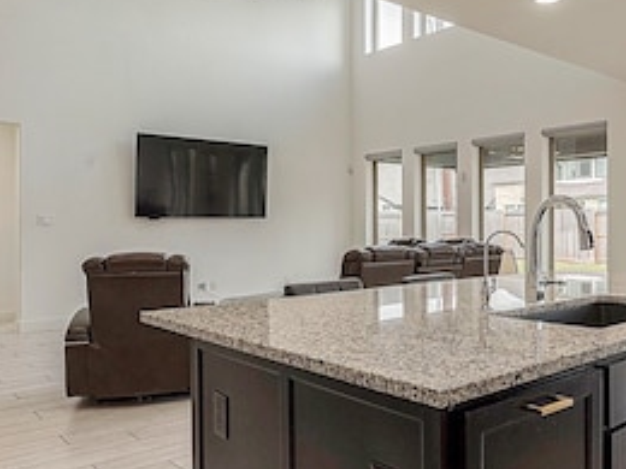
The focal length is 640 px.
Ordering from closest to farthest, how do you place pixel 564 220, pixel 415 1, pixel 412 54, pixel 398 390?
1. pixel 398 390
2. pixel 415 1
3. pixel 564 220
4. pixel 412 54

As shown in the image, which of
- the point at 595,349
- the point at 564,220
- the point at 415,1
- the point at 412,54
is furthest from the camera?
the point at 412,54

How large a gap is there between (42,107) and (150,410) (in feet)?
14.5

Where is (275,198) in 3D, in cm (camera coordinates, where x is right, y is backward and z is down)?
(-46, -920, -55)

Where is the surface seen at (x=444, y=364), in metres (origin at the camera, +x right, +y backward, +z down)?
(0.29, -1.40, 0.28)

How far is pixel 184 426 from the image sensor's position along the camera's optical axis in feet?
13.0

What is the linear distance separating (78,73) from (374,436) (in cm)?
719

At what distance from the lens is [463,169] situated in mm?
8105

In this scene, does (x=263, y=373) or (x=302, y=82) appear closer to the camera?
(x=263, y=373)

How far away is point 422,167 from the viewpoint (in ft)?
29.1

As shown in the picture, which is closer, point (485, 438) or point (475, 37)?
point (485, 438)

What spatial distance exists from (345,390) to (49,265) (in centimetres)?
673

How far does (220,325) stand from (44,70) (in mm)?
6451

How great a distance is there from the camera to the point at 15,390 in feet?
16.2

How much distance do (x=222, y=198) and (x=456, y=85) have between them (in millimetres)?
3383

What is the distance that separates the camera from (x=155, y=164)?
805cm

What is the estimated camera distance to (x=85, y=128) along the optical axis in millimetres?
7735

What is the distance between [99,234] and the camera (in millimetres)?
7874

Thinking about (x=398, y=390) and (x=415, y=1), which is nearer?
(x=398, y=390)

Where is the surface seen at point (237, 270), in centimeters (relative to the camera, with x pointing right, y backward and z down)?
(-93, -884, 43)

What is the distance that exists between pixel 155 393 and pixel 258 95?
5.39 metres

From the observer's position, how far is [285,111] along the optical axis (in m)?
9.23

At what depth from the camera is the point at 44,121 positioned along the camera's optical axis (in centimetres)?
747
